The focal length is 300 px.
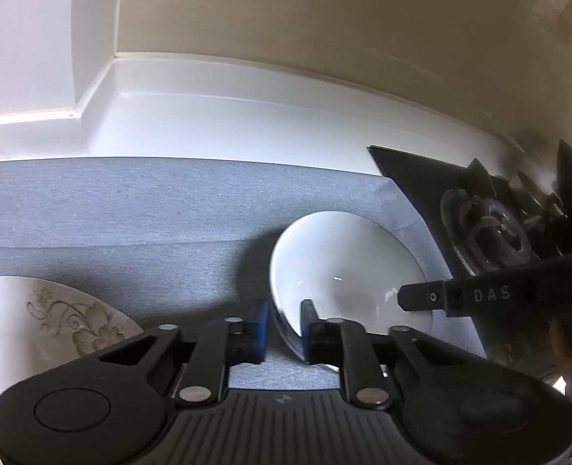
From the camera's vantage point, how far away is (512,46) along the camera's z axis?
1.209 ft

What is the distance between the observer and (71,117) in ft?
0.699

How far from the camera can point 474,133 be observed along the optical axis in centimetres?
53.6

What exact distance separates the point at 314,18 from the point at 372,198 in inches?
9.86

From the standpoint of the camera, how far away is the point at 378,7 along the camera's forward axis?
1.036ft

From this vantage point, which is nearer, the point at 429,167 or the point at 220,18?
the point at 220,18

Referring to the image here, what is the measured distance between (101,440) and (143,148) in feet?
0.976

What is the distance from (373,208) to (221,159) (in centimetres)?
17.2

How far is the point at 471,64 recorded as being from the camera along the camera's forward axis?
40.6 centimetres

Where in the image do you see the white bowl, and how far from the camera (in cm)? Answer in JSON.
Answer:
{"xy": [347, 271], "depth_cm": 20.5}

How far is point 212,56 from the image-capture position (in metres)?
0.341

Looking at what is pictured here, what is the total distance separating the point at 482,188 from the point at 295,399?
44.6 centimetres

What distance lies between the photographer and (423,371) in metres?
0.065

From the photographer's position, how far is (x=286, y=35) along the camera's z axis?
33.8cm

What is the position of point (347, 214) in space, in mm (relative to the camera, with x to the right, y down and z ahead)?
(41, -12, 199)

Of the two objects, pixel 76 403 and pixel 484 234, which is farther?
pixel 484 234

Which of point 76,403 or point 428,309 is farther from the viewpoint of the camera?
point 428,309

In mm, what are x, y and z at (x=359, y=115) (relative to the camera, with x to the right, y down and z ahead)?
(120, -190, 456)

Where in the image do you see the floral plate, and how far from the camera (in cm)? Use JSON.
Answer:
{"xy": [52, 320], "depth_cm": 13.3}

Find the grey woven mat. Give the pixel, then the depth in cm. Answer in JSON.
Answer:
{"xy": [133, 206], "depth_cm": 22.8}
